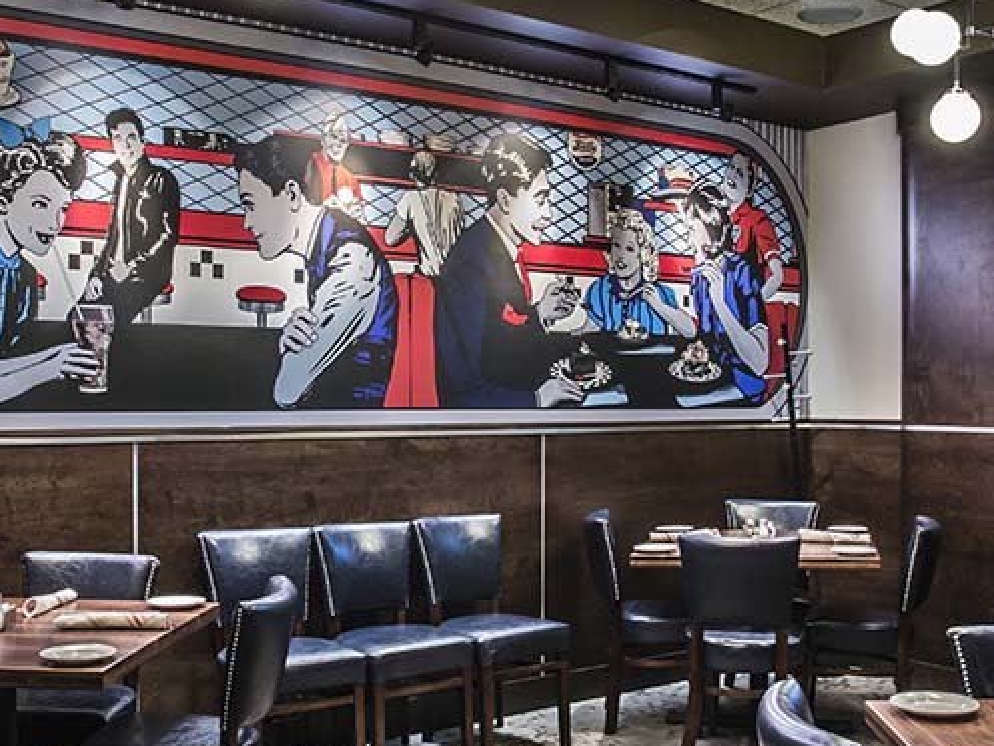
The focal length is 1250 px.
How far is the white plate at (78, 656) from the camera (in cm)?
333.4
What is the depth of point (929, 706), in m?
2.812
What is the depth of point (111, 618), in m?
3.775
